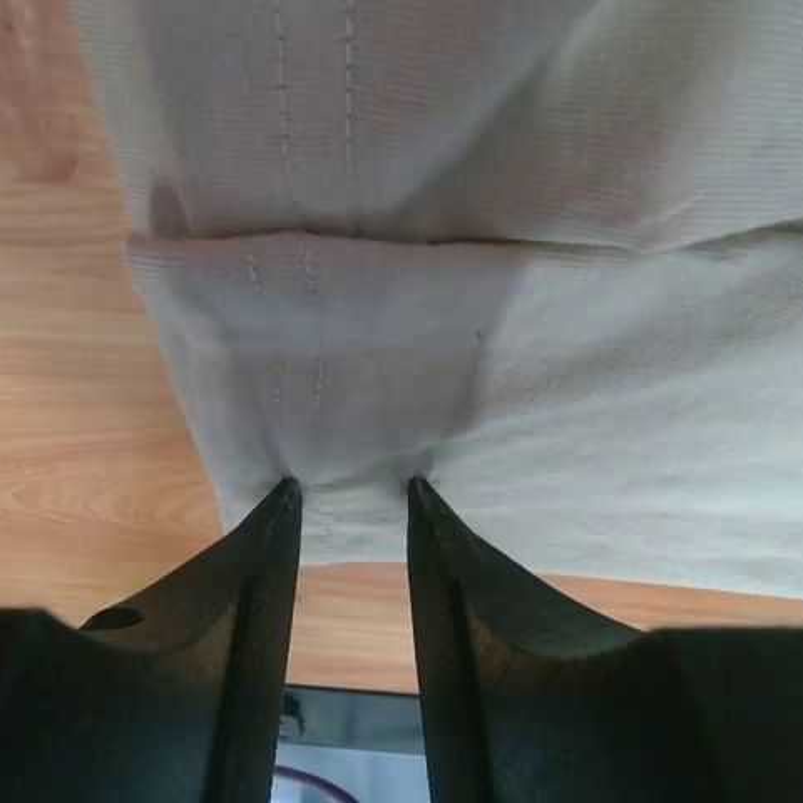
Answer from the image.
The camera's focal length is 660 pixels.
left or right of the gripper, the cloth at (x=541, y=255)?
Right.

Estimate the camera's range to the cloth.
Roughly 9.4 cm.

